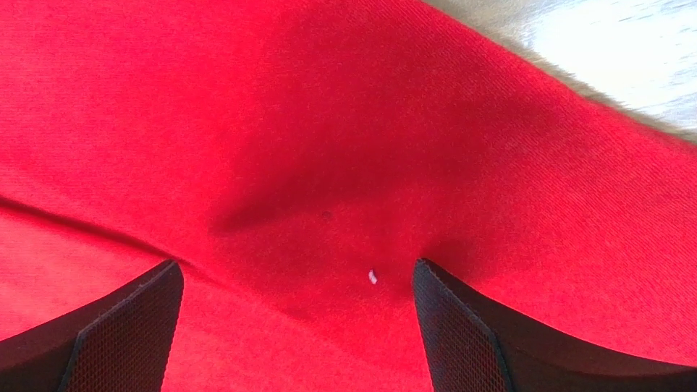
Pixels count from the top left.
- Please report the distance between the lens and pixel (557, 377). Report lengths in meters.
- Close to 0.063 m.
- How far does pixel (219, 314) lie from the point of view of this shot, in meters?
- The camera is 0.174 m from pixel (219, 314).
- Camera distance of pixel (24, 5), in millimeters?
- Its depth is about 123 mm.
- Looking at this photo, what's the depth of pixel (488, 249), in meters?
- 0.146 m or so.
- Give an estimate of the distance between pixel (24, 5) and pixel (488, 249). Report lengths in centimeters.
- About 14.9 cm apart.
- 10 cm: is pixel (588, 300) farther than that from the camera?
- yes
